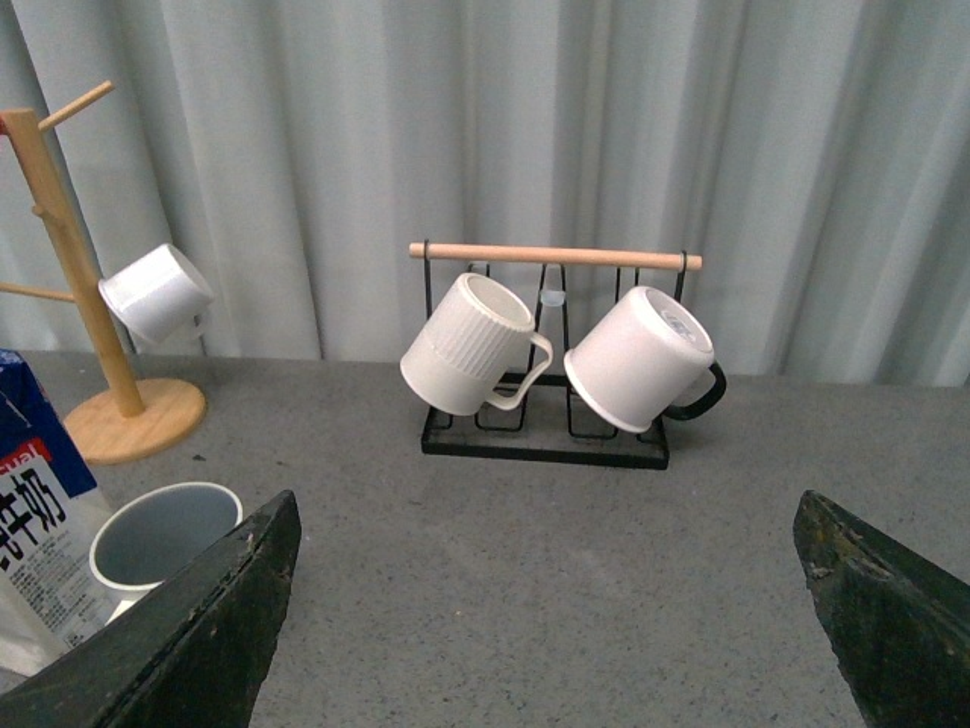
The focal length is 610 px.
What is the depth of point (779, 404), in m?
0.636
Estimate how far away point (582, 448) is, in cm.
56.3
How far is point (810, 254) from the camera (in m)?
0.627
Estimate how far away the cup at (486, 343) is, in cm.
51.5
